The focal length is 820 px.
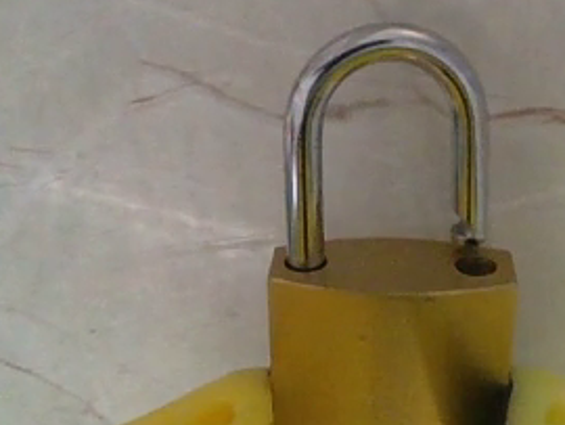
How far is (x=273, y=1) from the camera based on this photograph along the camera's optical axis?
3.52 inches

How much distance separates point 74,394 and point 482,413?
0.200 feet

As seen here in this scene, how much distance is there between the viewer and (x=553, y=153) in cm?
8.6

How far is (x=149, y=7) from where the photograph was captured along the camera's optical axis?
95 mm

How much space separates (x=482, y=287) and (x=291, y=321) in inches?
0.75

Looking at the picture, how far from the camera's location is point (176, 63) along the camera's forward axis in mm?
96

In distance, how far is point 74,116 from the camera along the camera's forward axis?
0.339ft

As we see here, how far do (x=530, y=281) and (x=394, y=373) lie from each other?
0.022 meters

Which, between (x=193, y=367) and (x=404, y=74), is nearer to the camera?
(x=404, y=74)

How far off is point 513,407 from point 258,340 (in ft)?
0.120

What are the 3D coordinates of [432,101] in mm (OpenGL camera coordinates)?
(16, 12, -88)

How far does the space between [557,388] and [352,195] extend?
0.030m

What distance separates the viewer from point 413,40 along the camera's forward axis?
8.0 centimetres

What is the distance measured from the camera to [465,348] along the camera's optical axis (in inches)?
3.18

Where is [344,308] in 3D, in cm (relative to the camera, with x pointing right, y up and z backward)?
(0.6, -0.9, -8.1)

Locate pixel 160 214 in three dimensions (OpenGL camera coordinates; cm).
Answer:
(-1.5, 0.0, -10.5)

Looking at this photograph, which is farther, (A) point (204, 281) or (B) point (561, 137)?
(A) point (204, 281)

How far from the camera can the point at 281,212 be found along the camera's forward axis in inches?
3.91

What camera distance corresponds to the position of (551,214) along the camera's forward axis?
89 millimetres
